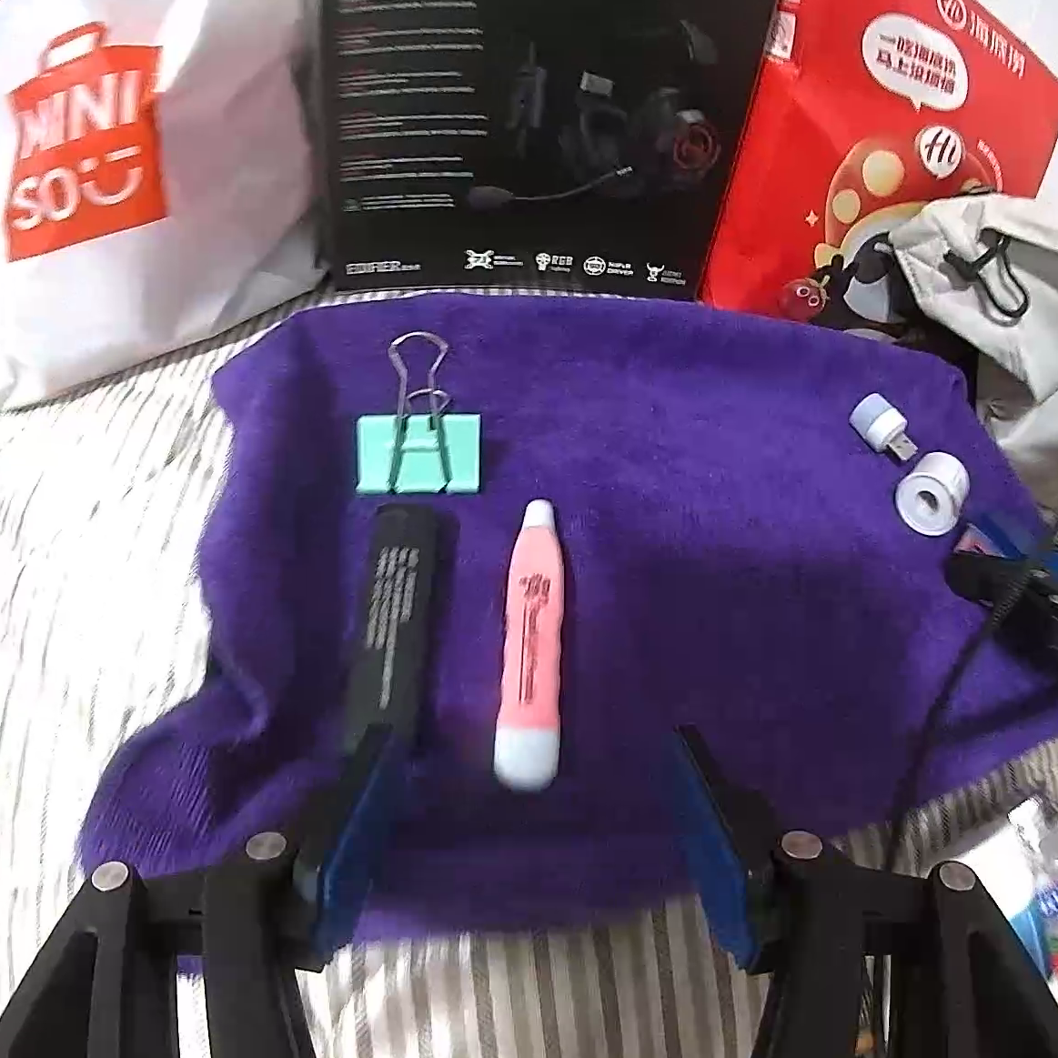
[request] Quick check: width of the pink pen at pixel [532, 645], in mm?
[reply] 15 mm.
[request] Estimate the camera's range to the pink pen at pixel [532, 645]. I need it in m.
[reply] 0.149 m.
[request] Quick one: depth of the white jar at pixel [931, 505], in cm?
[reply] 19.7 cm.
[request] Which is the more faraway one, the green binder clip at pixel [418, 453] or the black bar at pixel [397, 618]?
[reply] The green binder clip.
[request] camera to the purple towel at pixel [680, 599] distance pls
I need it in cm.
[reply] 17.5 cm.
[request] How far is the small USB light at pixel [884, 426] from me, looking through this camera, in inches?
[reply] 8.5 in.
